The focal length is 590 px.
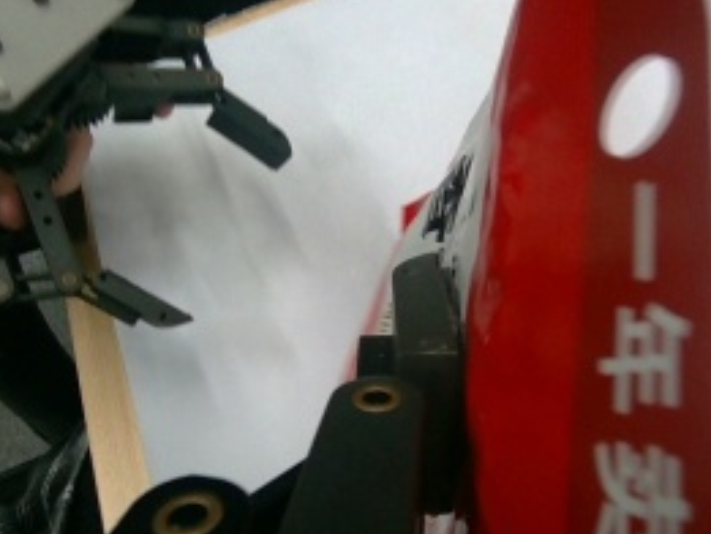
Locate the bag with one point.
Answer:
(622, 281)

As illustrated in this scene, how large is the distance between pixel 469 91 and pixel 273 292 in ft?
0.535

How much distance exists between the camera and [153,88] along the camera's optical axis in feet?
0.812

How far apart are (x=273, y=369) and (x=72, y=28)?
6.27 inches

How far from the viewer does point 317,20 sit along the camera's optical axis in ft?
1.302

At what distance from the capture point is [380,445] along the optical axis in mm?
66

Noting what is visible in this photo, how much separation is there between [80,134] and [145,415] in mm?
128

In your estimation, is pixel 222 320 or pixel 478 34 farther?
pixel 478 34

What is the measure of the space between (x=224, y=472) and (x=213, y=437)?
0.017 meters

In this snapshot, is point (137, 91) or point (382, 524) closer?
point (382, 524)

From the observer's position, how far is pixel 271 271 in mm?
308

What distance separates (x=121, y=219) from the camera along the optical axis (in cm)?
34.2

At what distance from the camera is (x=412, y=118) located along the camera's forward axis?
34.0 centimetres

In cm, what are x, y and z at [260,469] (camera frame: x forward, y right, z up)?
(25.9, -4.1, -8.8)

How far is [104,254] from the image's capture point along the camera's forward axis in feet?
1.087

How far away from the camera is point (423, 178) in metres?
0.318

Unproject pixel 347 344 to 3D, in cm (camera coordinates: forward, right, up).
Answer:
(27.9, -0.3, -3.6)

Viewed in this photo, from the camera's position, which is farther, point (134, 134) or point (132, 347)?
point (134, 134)
